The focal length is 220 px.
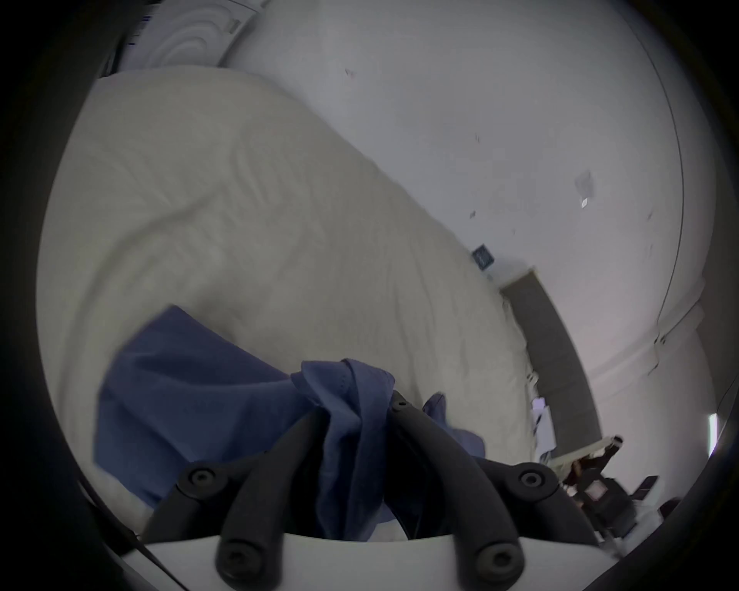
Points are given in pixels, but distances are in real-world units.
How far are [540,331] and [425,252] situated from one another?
3.029ft

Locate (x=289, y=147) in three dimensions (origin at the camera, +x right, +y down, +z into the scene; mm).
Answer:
(-166, -304, 361)

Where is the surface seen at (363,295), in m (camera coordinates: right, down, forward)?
(-0.009, -0.001, 0.299)

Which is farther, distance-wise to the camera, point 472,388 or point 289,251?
point 472,388

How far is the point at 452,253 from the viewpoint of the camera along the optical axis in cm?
85.6

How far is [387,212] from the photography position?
21.34 inches

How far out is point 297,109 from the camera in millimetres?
558

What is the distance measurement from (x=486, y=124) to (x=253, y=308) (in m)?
1.192

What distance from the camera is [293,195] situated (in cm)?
29.7

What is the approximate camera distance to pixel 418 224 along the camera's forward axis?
71.0 centimetres

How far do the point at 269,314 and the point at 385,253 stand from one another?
27.0 cm

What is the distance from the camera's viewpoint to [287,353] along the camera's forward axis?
18.3 centimetres

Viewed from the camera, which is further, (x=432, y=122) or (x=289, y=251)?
(x=432, y=122)

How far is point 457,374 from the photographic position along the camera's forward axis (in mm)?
384

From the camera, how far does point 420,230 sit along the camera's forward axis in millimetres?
690

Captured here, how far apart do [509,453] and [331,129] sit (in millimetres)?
1267

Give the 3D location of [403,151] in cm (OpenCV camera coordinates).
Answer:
(15.8, -68.7, 88.0)

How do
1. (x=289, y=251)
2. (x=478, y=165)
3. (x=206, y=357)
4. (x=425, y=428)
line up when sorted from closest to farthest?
(x=425, y=428) < (x=206, y=357) < (x=289, y=251) < (x=478, y=165)

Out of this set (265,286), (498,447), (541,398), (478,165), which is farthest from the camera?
(478,165)

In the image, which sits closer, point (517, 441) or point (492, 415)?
point (492, 415)

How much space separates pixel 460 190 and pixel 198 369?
1.220 meters

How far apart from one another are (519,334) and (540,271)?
0.686 meters

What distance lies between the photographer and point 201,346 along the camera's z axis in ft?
0.395
